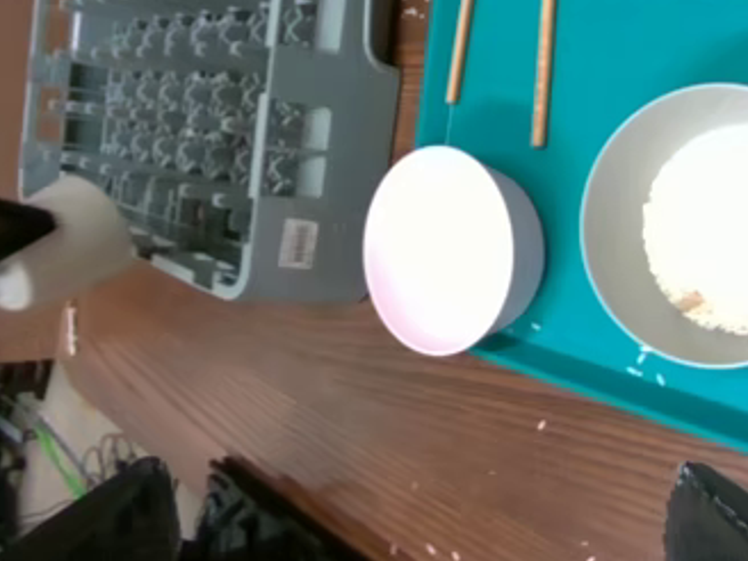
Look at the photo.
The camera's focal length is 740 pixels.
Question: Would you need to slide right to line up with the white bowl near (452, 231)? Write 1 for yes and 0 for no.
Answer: 1

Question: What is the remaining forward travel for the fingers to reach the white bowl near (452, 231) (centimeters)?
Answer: 33.9 centimeters

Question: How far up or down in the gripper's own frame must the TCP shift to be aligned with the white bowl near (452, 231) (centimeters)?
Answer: down by 11.7 centimeters

